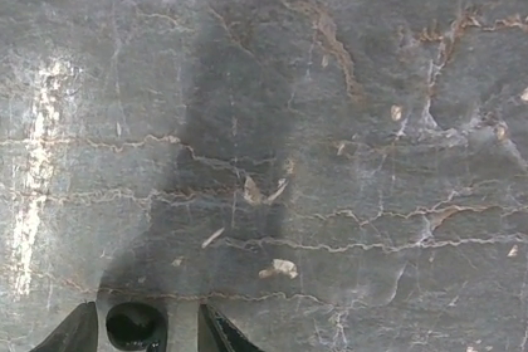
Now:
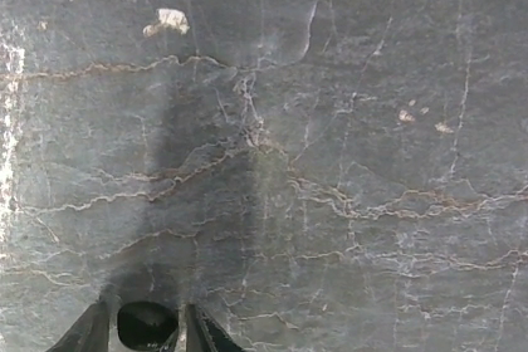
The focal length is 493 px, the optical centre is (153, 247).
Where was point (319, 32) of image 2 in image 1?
[405, 286]
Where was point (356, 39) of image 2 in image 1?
[435, 293]
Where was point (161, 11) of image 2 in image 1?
[276, 261]
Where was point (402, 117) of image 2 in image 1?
[469, 351]
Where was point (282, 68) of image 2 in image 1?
[371, 309]
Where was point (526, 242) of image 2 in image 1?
out of view
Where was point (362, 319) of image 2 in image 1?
out of view
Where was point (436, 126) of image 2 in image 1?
out of view
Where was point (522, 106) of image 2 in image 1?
out of view
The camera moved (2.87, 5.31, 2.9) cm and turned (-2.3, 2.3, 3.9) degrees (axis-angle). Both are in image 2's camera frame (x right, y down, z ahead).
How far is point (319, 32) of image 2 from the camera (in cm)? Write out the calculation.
Same point in image 1: (405, 286)
Lens distortion: small
With the camera's turn undone = (405, 286) rotated by (2.3, -2.3, -3.9) degrees = (381, 249)
Shift in y = 249 - 32 = 217 px
Pixels from centre = 249 - 247 = 2 px
Depth = (focal length · move down - pixels from centre · move ahead) / shift = (493 · 5.31 - 2 · 2.9) / 217 = (2617.83 - 5.8) / 217 = 2612.03 / 217 = 12.0 cm
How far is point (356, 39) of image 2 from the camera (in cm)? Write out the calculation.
Same point in image 1: (435, 293)
Lens distortion: small
With the camera's turn undone = (435, 293) rotated by (2.3, -2.3, -3.9) degrees = (410, 254)
Shift in y = 254 - 39 = 215 px
Pixels from centre = 254 - 247 = 7 px
Depth = (focal length · move down - pixels from centre · move ahead) / shift = (493 · 5.31 - 7 · 2.9) / 215 = (2617.83 - 20.3) / 215 = 2597.53 / 215 = 12.1 cm
